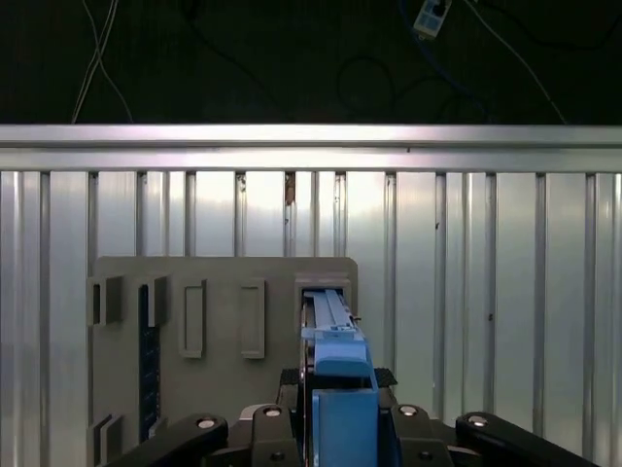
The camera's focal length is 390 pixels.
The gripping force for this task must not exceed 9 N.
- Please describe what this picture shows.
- A black gripper holds a blue object at a grey board with raised slots and brackets, which rests on a grooved metallic surface with a dark area and cables beyond it.
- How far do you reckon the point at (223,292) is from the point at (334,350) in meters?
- 0.188 m.
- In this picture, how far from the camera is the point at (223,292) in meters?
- 0.298 m.
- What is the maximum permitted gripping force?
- 9 N
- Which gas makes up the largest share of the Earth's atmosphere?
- Nitrogen
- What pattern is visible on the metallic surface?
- Parallel straight grooves
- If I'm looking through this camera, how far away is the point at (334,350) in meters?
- 0.126 m.
